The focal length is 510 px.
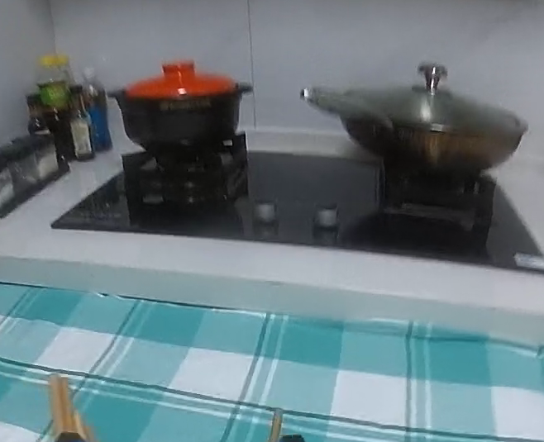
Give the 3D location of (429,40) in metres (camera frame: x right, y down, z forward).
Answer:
(0.338, -0.384, 0.986)

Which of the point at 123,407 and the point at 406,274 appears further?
the point at 406,274

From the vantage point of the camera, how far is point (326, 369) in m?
0.529

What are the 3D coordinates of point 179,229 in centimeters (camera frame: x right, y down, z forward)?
(-13.1, 1.1, 71.6)

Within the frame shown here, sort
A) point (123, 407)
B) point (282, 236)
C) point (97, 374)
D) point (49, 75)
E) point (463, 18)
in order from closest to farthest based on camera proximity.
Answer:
point (123, 407) < point (97, 374) < point (282, 236) < point (463, 18) < point (49, 75)

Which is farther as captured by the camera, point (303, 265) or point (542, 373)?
point (303, 265)

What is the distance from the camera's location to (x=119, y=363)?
0.529 m

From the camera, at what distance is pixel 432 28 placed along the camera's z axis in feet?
3.194

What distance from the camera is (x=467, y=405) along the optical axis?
47.8cm

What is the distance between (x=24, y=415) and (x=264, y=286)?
312 millimetres

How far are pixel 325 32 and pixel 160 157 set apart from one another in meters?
0.451

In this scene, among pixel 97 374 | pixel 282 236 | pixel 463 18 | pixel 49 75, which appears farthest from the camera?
pixel 49 75

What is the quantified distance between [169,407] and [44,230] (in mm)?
409

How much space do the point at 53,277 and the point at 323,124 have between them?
2.216 feet

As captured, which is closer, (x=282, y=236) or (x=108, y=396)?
(x=108, y=396)

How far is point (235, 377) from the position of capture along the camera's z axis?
51.3 centimetres

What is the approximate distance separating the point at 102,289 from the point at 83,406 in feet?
0.700

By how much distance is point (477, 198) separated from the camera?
0.757m

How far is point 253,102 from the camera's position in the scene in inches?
43.76

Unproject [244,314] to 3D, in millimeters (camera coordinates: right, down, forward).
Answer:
(-33, 114, 617)

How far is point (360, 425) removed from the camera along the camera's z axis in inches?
17.89

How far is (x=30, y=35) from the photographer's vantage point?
1.005 metres

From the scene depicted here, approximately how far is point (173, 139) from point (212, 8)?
0.397 metres
